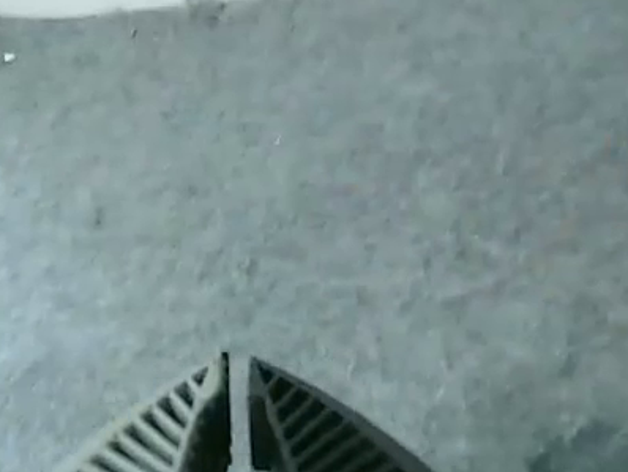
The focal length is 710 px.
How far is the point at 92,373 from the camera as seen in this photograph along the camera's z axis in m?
0.313

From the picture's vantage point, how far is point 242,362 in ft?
0.995

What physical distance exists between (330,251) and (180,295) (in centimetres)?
7.3

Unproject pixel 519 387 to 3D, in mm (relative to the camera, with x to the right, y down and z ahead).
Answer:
(79, 58, 274)

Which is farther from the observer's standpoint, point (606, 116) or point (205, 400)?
point (606, 116)

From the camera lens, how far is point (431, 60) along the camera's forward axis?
40.3 cm

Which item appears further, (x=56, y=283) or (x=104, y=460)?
(x=56, y=283)

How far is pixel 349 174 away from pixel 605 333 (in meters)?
0.141

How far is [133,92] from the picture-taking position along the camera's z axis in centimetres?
43.5

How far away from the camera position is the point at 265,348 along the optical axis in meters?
0.305

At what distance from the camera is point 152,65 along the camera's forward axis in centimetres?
45.1

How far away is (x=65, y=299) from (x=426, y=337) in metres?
0.173

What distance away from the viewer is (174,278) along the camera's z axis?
0.336 m

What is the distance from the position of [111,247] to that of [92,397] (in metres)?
0.081

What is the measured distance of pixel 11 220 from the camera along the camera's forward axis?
1.277ft

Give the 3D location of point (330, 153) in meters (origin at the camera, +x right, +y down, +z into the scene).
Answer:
(0.009, -0.042, 0.368)

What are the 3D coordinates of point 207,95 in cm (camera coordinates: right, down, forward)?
(-6.2, -8.2, 41.8)

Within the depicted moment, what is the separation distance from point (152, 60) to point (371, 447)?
398mm

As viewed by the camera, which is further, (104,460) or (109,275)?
(109,275)

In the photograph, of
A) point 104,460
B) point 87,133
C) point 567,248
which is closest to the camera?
point 104,460

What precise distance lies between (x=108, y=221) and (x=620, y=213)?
24.6 centimetres

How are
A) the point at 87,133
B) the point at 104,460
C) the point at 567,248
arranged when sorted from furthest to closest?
the point at 87,133, the point at 567,248, the point at 104,460

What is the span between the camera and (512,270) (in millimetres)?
305
